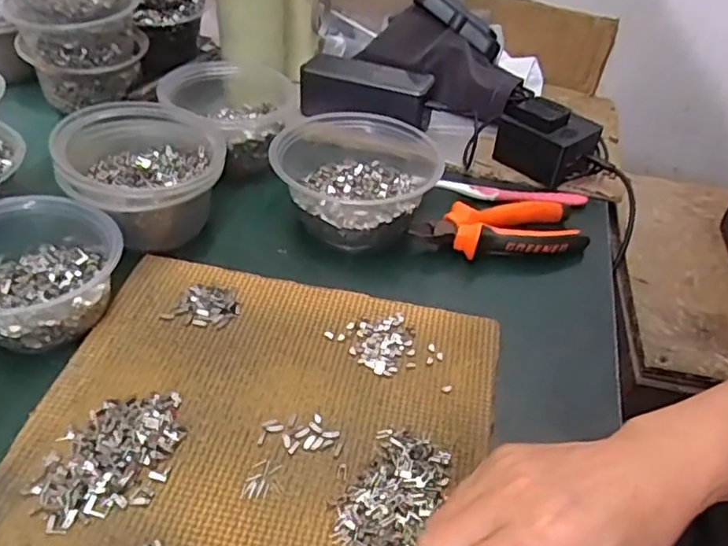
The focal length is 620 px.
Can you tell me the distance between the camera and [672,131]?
0.741 meters

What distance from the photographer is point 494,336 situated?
43.3 cm

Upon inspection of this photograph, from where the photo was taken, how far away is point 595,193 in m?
0.591

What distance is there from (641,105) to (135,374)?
626 millimetres

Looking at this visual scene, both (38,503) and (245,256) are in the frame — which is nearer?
(38,503)

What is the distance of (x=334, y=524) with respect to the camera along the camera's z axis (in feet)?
1.031

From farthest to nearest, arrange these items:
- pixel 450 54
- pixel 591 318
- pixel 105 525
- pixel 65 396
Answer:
pixel 450 54
pixel 591 318
pixel 65 396
pixel 105 525

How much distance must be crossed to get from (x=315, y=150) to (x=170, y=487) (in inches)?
13.47

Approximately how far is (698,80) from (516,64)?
0.202 m

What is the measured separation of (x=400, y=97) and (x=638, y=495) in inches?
18.26

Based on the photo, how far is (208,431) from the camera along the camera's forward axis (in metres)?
0.359

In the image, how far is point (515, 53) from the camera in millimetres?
756

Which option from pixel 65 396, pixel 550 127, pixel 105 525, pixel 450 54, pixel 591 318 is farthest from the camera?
pixel 450 54

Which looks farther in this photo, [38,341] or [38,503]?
[38,341]

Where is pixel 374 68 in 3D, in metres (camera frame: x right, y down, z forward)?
(0.012, -0.200, 0.647)

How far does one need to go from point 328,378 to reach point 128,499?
5.36 inches

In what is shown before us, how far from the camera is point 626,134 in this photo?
748 millimetres

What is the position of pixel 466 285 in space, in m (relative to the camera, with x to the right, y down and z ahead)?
(0.083, 0.013, 0.495)

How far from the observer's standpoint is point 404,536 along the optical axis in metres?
0.307

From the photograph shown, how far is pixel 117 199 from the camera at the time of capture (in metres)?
0.433

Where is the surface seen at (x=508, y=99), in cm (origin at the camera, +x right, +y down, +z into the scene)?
(15.0, -17.4, 65.3)

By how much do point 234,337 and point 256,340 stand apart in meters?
0.016
